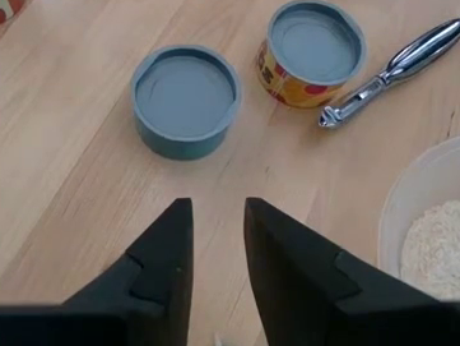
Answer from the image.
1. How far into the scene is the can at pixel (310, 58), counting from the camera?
26.0 cm.
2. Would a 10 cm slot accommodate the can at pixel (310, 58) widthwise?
Yes.
